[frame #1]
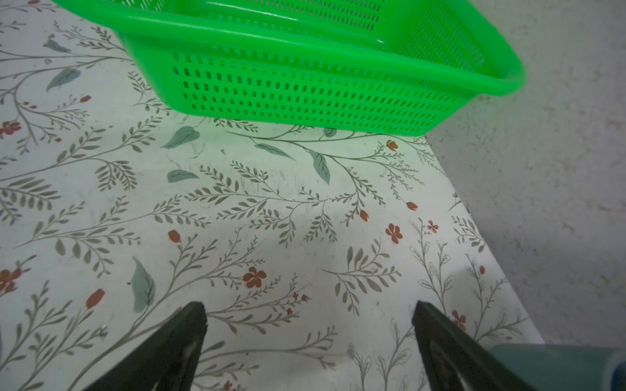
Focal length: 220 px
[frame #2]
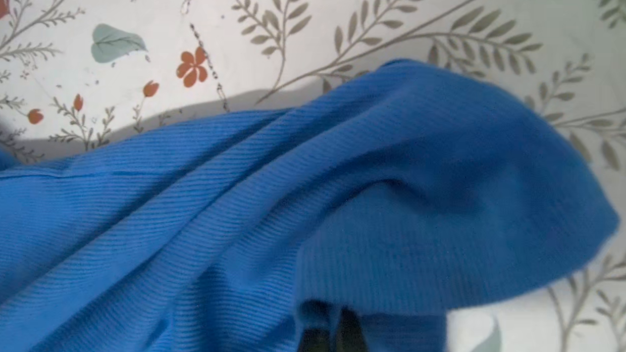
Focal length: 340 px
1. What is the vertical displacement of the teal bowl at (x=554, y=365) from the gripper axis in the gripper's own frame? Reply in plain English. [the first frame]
Just 5.0 cm down.
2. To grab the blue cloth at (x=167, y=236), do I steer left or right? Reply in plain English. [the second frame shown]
Left.
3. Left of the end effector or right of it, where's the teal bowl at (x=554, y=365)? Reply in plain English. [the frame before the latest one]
I'd say right.
